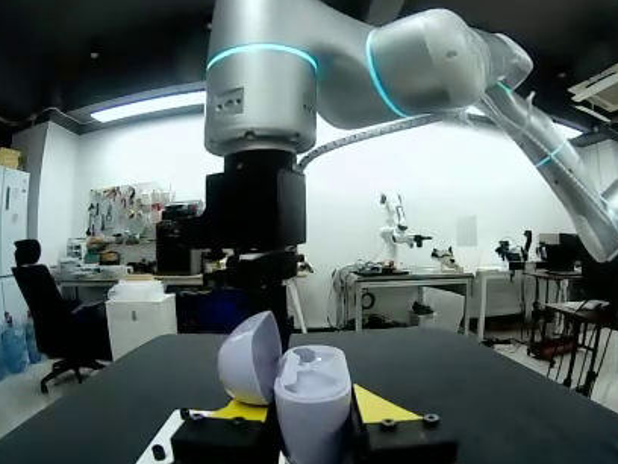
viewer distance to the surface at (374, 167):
10.6 ft
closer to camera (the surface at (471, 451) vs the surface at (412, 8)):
the surface at (471, 451)
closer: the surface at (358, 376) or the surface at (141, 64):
the surface at (358, 376)
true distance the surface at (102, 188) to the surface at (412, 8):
12.5 ft
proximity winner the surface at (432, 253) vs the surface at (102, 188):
the surface at (432, 253)
